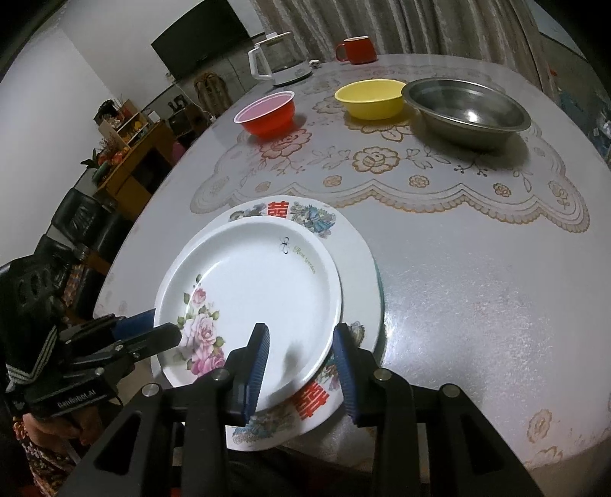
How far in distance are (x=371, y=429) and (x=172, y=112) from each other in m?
3.161

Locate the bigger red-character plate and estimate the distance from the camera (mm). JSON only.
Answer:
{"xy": [359, 275], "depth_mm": 137}

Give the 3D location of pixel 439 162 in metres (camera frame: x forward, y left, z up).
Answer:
(0.206, -0.152, 0.114)

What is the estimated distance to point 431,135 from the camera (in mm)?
231

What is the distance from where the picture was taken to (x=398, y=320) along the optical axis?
15.2 centimetres

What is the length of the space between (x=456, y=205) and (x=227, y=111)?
701mm

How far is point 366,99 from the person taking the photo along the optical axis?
1.026ft

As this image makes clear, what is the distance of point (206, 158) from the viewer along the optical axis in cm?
42.4

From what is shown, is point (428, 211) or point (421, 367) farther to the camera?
point (428, 211)

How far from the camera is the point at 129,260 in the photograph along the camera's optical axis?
35.0 cm

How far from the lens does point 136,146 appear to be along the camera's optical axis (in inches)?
77.02

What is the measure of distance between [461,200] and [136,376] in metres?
0.407

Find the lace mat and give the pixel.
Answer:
(382,164)

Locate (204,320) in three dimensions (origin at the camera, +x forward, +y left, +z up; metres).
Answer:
(0.178, 0.079, -0.044)

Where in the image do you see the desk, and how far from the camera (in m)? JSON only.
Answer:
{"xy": [477, 306], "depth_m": 0.132}

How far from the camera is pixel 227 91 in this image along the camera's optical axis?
5.756 ft

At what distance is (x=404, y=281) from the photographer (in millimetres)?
164

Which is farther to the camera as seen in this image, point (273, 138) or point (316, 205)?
point (273, 138)

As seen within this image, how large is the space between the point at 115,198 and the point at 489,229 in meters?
2.821

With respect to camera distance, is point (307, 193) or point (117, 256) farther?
point (117, 256)
